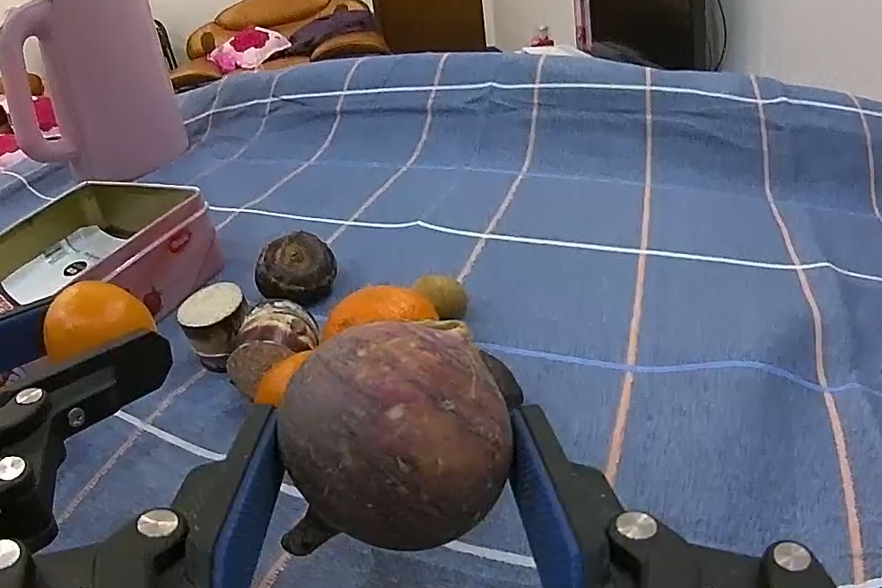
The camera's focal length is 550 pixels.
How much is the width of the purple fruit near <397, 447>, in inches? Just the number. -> 1.8
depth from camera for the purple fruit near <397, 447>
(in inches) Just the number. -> 3.6
